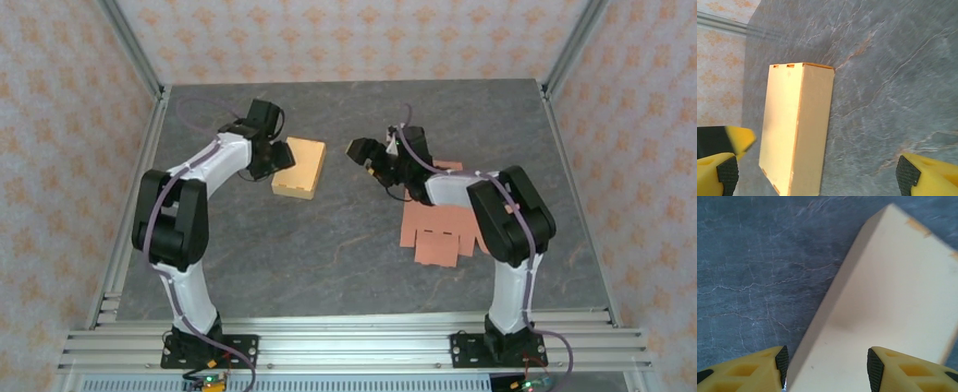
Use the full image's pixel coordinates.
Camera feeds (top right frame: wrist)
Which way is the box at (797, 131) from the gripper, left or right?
left

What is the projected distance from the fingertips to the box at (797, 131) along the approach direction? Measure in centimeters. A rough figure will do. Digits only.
9

